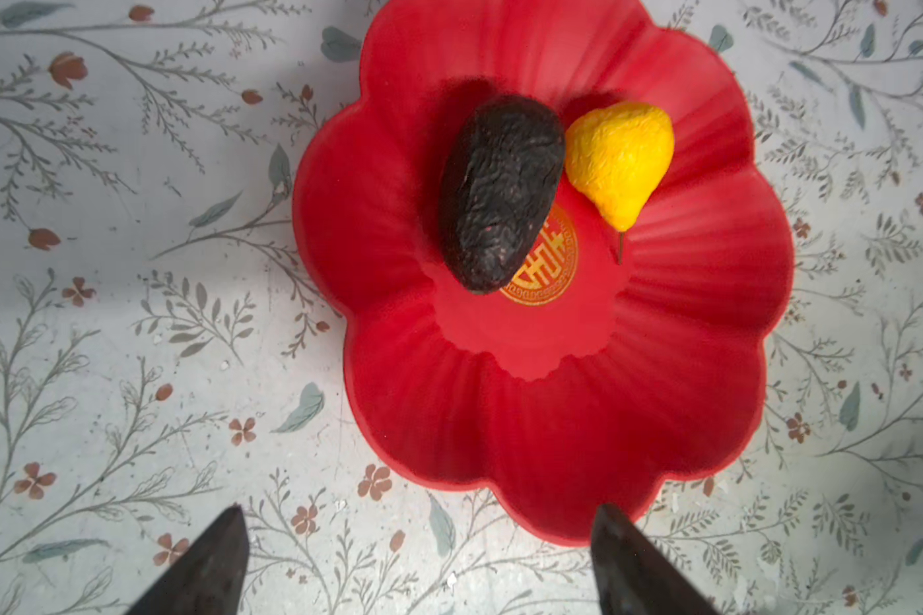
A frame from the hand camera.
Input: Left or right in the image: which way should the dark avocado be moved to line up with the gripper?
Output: Left
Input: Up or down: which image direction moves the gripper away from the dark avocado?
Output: Down
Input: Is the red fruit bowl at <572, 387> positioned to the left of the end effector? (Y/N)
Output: N
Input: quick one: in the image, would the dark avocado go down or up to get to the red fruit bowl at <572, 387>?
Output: Down
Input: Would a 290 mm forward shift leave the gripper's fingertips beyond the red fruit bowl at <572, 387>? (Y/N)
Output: Y
